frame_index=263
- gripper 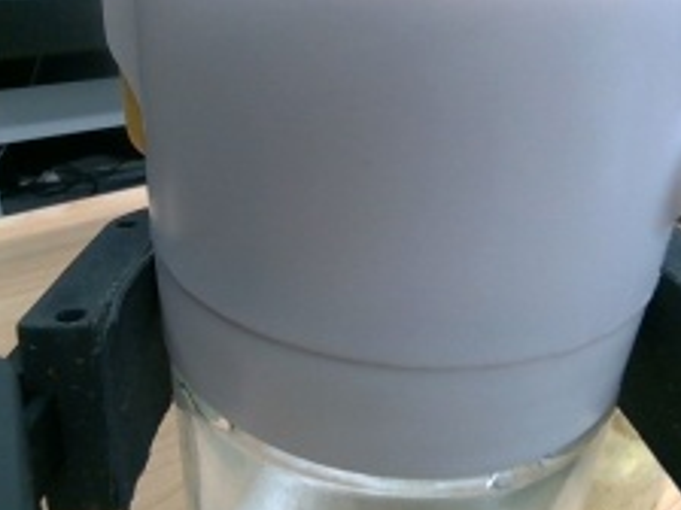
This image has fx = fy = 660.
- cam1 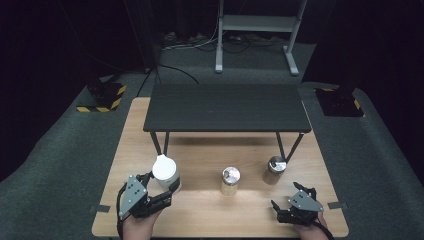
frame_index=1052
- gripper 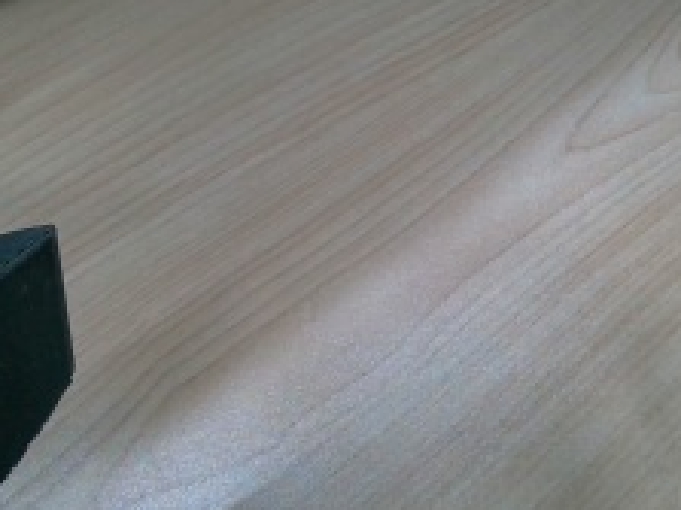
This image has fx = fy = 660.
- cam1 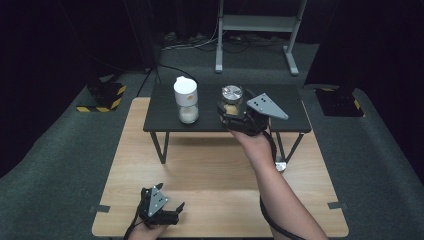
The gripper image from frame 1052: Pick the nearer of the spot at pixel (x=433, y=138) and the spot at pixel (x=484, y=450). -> the spot at pixel (x=484, y=450)
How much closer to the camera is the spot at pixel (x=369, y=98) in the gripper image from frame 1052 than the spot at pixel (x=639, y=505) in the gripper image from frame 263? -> 109 millimetres
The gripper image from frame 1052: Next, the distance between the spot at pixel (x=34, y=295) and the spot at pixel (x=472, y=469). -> about 77 millimetres
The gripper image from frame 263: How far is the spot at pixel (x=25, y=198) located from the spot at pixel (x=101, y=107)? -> about 406 millimetres
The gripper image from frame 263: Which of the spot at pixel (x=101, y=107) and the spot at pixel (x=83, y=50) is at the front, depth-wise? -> the spot at pixel (x=83, y=50)
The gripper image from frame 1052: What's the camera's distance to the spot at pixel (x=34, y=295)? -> about 85 millimetres
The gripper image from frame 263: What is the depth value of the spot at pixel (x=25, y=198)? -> about 2002 millimetres
